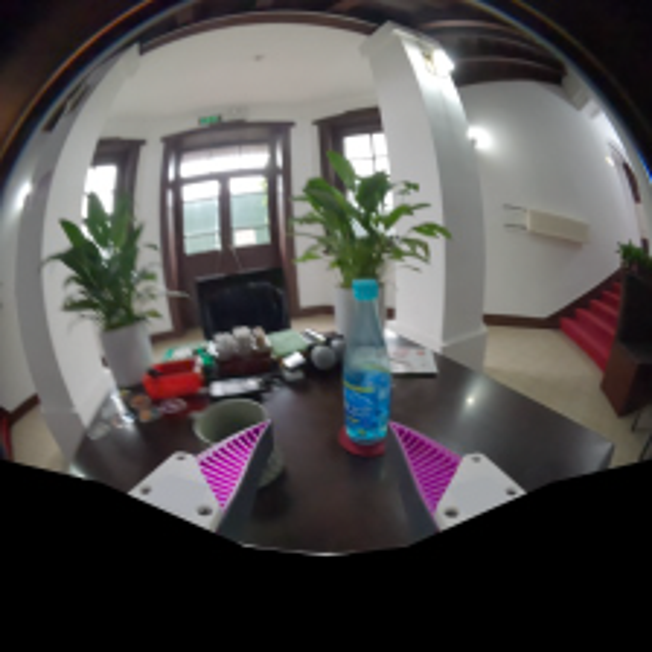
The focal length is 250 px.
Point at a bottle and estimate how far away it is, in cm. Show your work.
Position in the image: (368, 374)
Edges: (344, 362), (388, 362)
Span in pixels = 388 - 344 = 44 px
Actual span ~ 5.0 cm
Distance from the camera = focal length * actual span / span in pixels = 250 * 5.0 / 44 = 28.4 cm
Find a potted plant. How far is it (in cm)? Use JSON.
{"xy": [112, 289], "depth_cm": 44.4}
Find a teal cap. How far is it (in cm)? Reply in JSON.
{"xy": [362, 289], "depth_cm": 27.2}
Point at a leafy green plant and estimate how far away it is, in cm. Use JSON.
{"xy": [368, 254], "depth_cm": 67.0}
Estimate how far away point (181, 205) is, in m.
2.905
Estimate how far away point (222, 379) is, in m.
0.543
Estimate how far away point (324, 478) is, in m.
0.285
